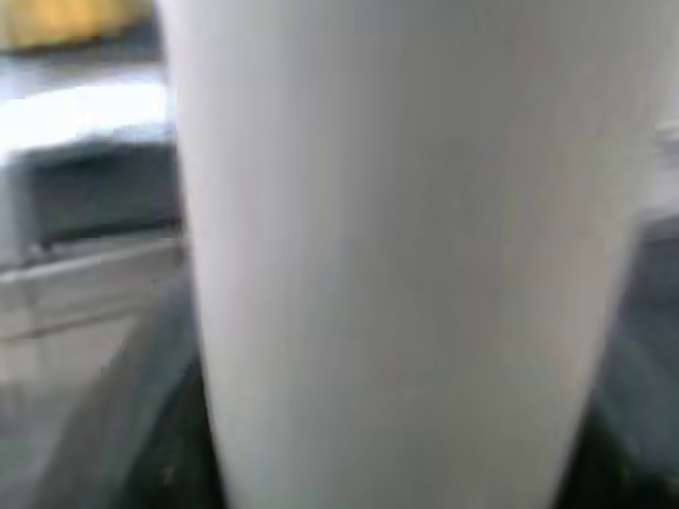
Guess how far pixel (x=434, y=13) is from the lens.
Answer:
Roughly 4.3 centimetres from the viewpoint.
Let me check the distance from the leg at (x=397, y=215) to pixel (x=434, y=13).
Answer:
Looks like 1.6 centimetres.
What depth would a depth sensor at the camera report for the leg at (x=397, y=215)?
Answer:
Looks like 5.1 centimetres.
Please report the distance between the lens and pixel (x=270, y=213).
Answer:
The depth is 5.5 centimetres.
